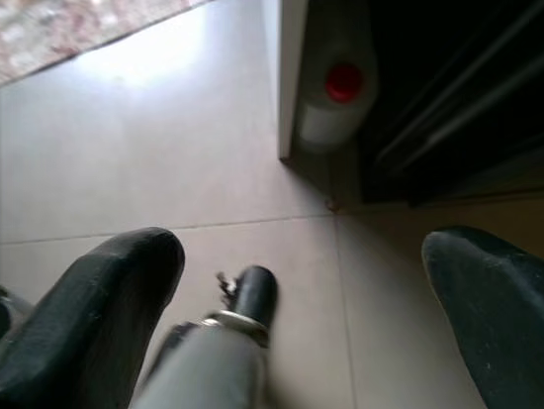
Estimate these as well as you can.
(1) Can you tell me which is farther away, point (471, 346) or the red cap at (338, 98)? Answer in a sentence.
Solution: The red cap at (338, 98) lies farther out.
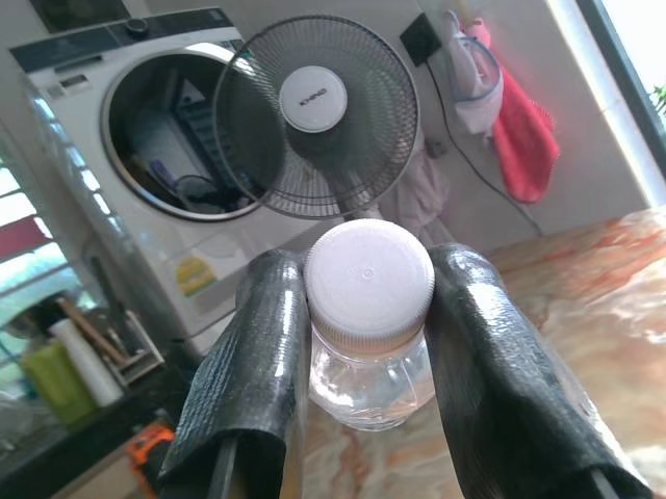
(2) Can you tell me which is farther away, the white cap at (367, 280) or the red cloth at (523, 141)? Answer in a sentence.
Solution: The red cloth lies farther out.
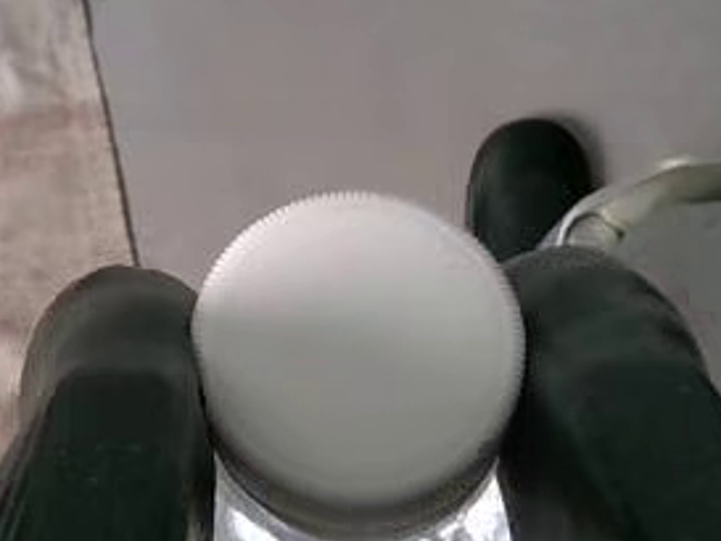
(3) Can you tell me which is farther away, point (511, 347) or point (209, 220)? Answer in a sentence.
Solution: Point (209, 220) lies farther out.
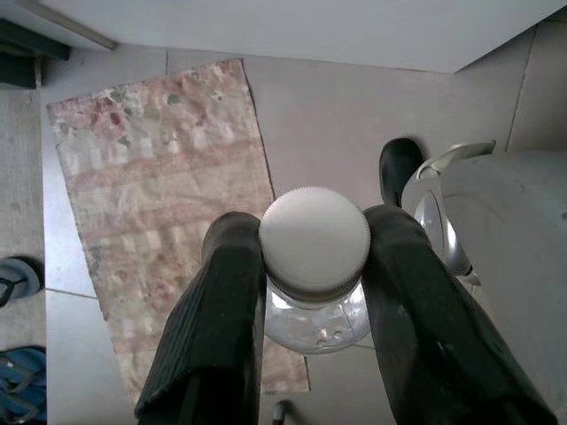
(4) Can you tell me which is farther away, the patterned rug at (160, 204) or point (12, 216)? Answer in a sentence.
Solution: Point (12, 216) lies farther out.
